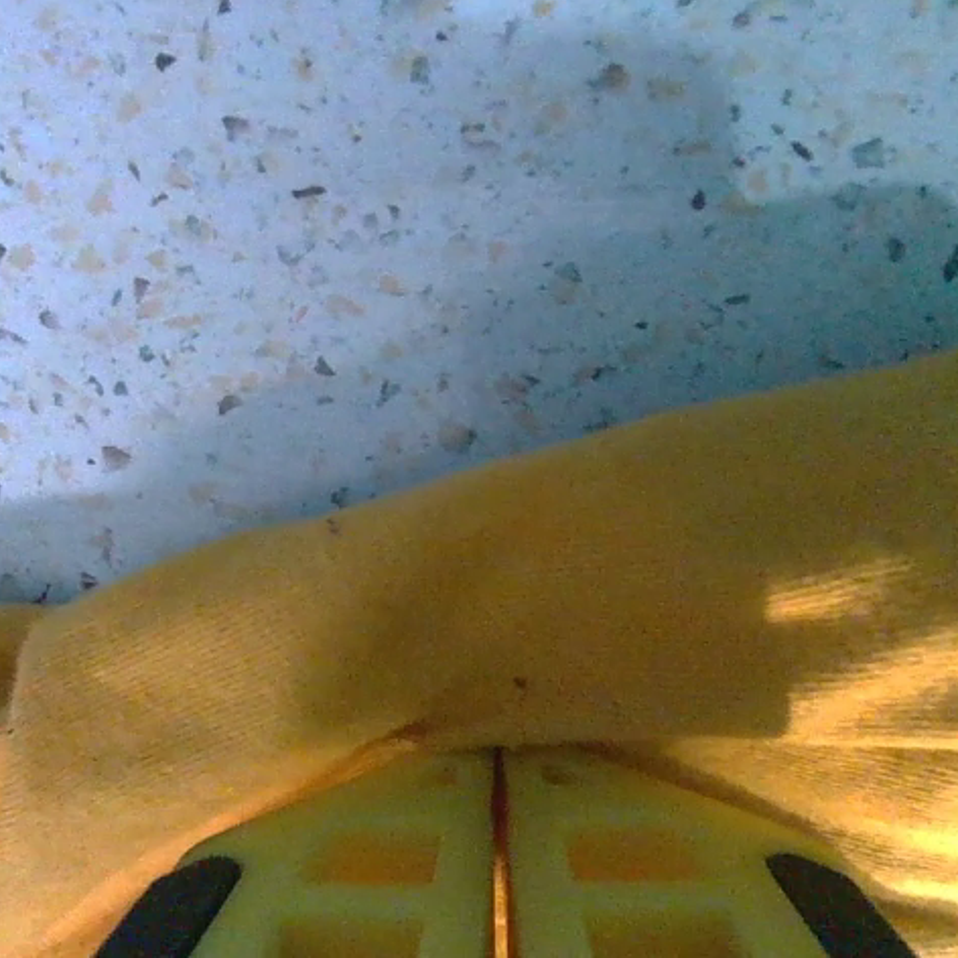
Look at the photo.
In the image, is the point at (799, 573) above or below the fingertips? The point at (799, 573) appears above the fingertips in the image.
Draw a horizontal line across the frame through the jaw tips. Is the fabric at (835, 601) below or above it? The fabric at (835, 601) appears above the jaw tips in the frame.
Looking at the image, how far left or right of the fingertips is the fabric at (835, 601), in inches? That's 1.2in right.
